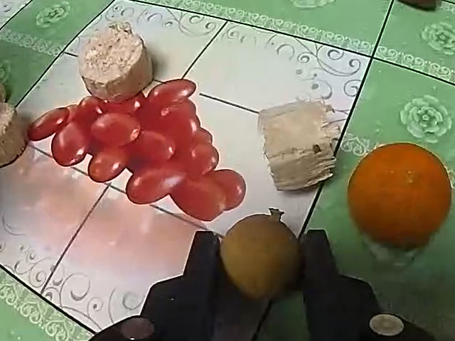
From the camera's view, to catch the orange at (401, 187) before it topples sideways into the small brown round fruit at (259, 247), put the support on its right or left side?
left
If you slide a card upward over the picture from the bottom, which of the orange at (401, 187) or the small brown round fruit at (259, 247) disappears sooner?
the small brown round fruit
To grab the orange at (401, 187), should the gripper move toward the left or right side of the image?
right
